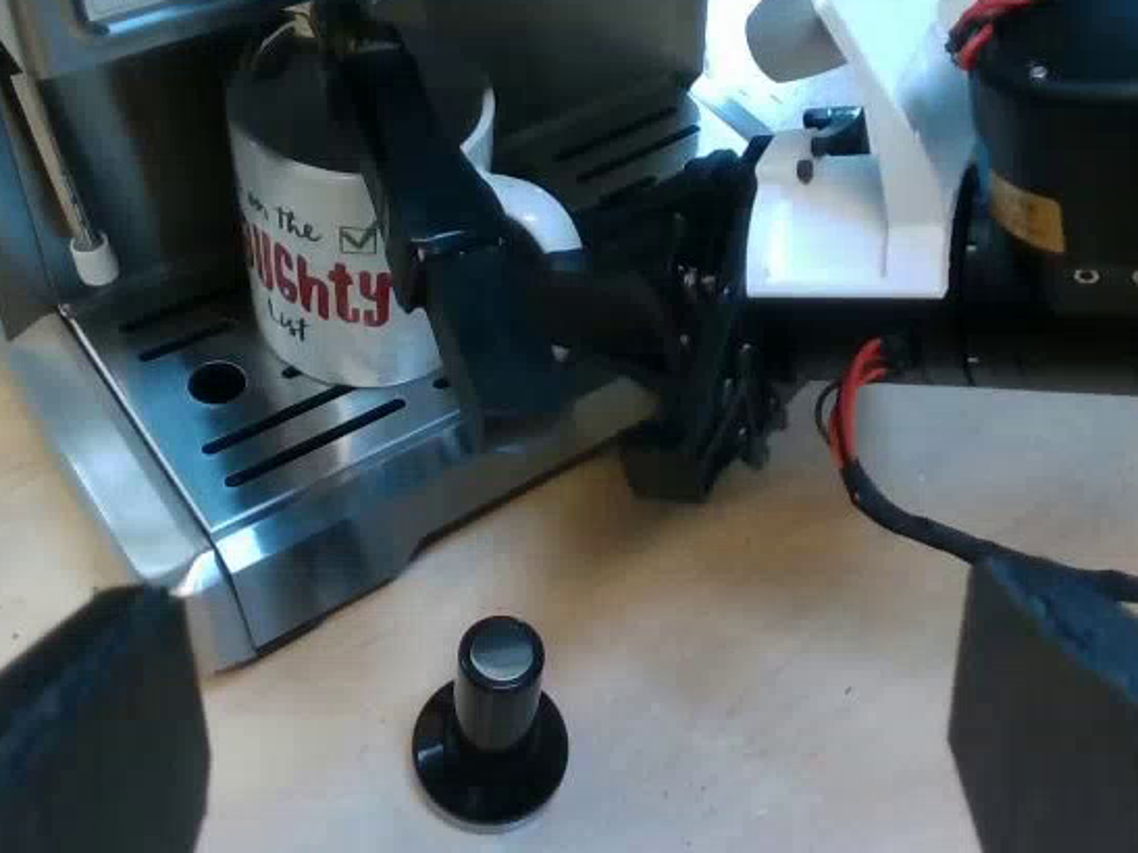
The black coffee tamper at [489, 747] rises 3 in from the table.
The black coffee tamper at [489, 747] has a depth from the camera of 15 in.
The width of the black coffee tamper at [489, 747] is 2 in.
